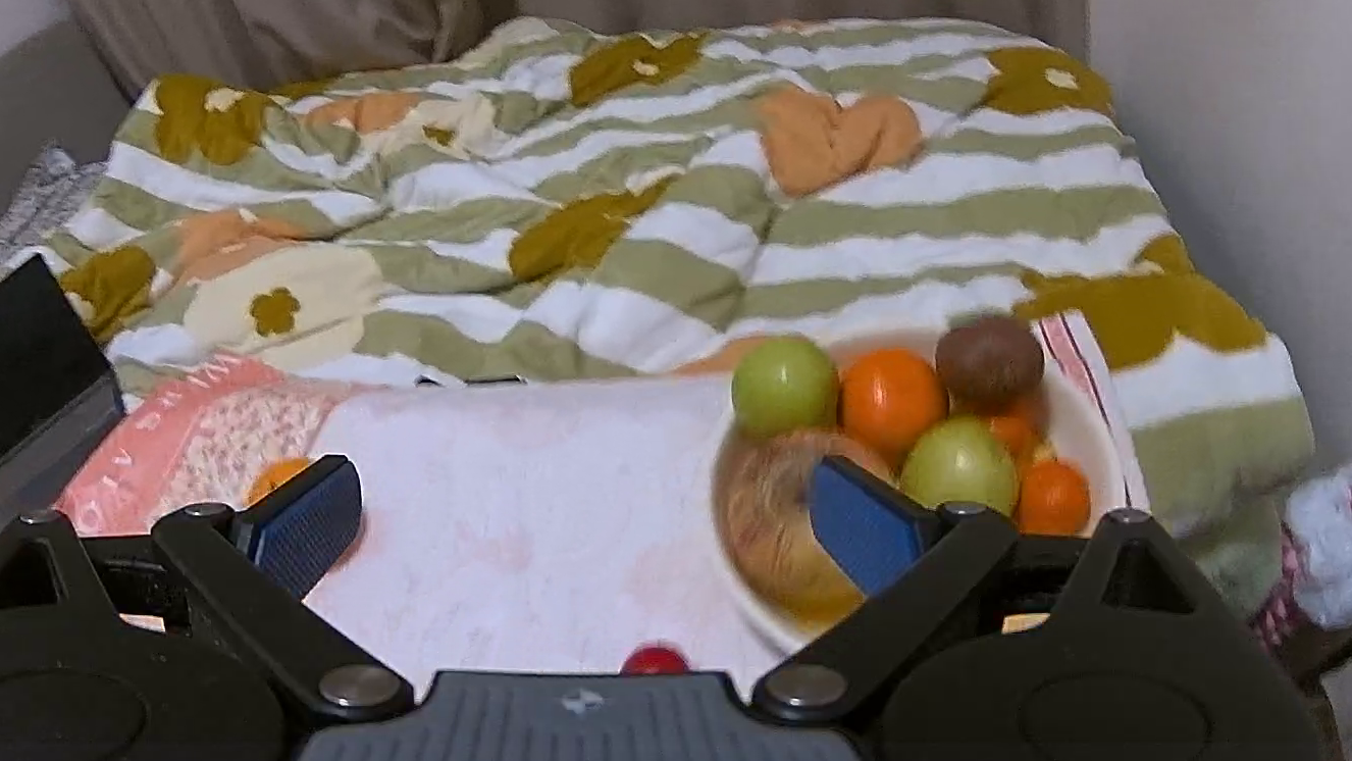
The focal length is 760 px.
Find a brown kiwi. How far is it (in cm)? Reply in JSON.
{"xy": [990, 359], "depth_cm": 30.7}
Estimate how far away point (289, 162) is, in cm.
111.9
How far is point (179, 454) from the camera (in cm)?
48.1
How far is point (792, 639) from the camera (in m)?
0.268
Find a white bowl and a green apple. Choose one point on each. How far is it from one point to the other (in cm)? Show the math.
White bowl: pixel (1081, 438), depth ≈ 30.6 cm
Green apple: pixel (786, 387), depth ≈ 33.2 cm
Difference in the image plane ≈ 15.2 cm
Depth difference = 33.2 − 30.6 = 2.6 cm
Distance = √(difference in the image plane² + depth difference²) = √(15.2² + 2.6²) = 15.4 cm
